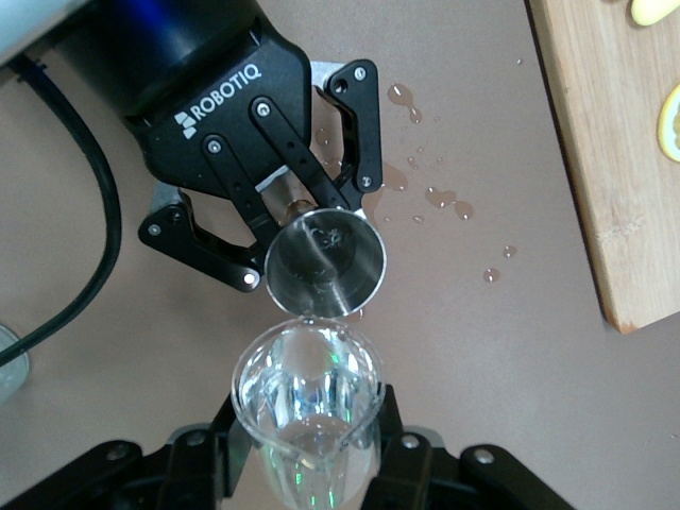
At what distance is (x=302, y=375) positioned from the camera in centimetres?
14.5

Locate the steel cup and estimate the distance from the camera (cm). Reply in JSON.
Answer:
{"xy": [324, 267], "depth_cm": 15.7}

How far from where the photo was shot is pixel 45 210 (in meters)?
0.266

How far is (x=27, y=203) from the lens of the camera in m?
0.263

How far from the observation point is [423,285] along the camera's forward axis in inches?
12.28

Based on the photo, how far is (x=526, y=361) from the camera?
34.7 centimetres

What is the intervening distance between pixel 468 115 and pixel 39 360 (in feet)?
1.162

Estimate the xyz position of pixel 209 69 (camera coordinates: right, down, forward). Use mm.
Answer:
(-44, -62, 134)

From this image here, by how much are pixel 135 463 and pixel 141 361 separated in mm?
229

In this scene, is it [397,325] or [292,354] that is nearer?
[292,354]

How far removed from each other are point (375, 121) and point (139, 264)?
0.207 m

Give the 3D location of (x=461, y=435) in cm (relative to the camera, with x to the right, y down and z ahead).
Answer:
(10.8, 16.1, 36.9)

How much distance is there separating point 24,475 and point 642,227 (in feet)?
1.712

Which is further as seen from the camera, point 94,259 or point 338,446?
point 94,259

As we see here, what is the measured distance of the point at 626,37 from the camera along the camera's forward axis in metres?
0.245

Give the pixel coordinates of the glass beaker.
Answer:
[308,394]

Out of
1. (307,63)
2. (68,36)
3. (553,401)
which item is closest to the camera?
(68,36)

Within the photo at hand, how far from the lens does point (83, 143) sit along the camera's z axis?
0.561 feet

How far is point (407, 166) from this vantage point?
278 millimetres
